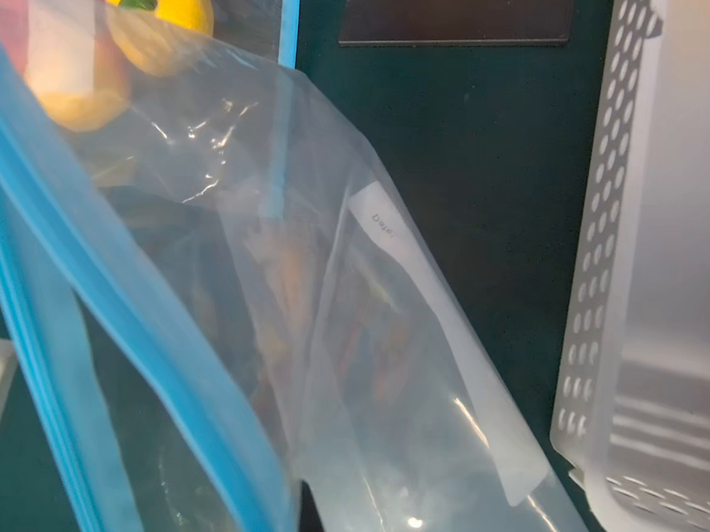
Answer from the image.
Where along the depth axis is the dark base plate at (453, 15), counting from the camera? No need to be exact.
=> ~29 cm
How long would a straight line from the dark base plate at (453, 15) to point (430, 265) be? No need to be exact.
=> ~16 cm
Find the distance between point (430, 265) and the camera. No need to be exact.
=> ~26 cm
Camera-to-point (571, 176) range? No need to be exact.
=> ~27 cm
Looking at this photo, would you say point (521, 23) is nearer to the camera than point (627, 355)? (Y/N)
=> N
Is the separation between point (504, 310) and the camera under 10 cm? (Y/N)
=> N
